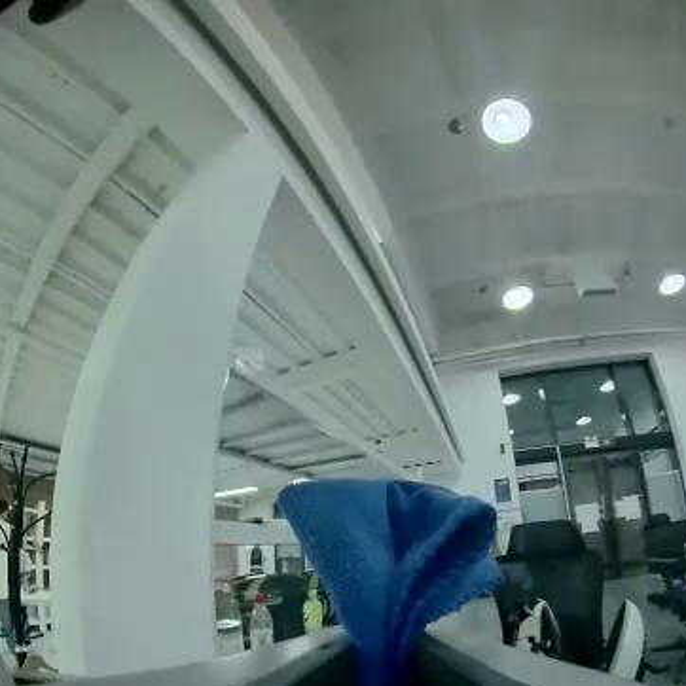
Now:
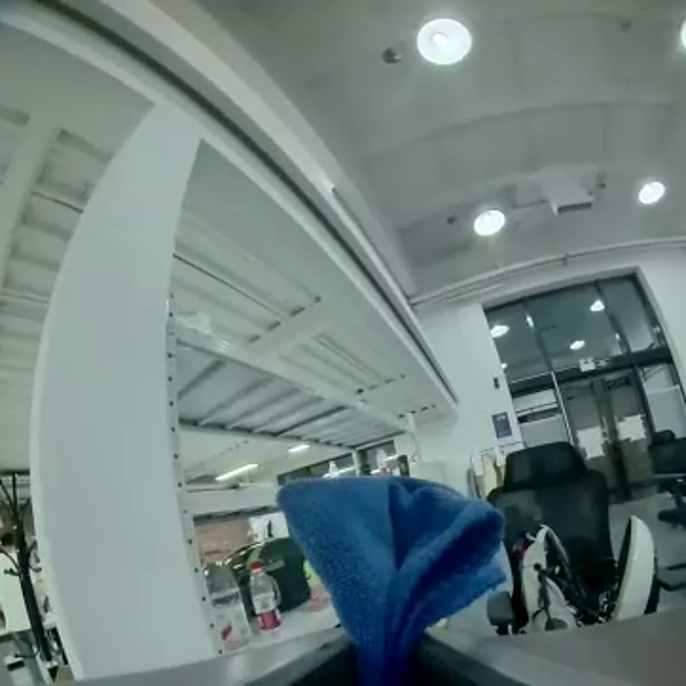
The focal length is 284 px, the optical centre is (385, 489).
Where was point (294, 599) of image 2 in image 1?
[290, 635]
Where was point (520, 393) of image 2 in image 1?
[524, 461]
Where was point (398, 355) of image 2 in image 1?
[416, 411]
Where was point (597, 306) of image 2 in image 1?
[607, 386]
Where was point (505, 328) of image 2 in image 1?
[517, 398]
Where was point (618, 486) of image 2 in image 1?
[611, 562]
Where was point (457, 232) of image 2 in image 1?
[486, 301]
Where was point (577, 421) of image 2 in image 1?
[575, 495]
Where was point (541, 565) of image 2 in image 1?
[534, 638]
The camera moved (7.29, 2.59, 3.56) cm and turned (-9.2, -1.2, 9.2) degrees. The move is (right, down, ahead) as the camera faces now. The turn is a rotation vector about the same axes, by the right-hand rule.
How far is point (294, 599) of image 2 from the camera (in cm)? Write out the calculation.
Match in image 1: (290, 635)
Lens distortion: too large to triangulate
Depth: about 98.8 cm
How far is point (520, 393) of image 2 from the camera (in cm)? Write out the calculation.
Match in image 1: (524, 461)
Lens distortion: too large to triangulate
Depth: about 505.7 cm
